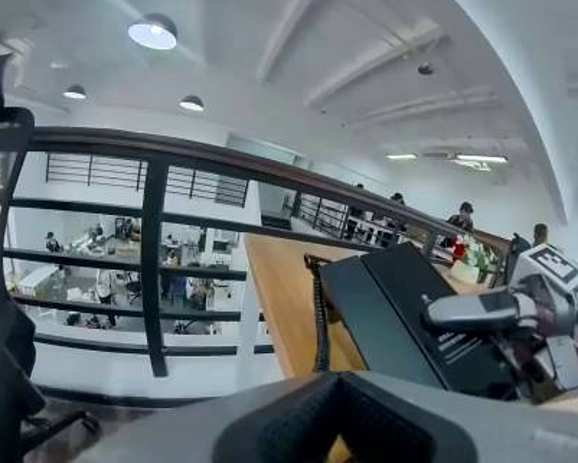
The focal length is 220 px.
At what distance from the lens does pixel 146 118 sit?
18.181 ft

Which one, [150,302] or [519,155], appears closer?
[150,302]

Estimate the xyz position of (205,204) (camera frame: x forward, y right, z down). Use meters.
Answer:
(6.253, -2.393, -0.803)

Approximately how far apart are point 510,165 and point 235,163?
664.5cm

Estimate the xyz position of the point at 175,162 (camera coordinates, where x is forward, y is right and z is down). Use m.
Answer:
(0.654, -0.354, -0.217)

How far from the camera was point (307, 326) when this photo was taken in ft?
0.88

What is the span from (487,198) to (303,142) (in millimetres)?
5673

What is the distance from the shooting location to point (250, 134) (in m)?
6.53

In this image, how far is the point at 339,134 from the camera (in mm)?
7087

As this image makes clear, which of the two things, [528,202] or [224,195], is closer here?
[528,202]

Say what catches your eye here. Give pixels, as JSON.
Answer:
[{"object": "cord", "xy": [323, 313]}]

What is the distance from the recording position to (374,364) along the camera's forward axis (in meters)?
0.14

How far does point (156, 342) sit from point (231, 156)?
0.74m

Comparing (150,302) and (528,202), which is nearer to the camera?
(150,302)

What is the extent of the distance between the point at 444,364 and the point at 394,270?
103 millimetres

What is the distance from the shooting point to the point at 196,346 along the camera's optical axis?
91.0cm

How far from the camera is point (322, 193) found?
2.668 ft

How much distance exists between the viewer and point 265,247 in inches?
24.13
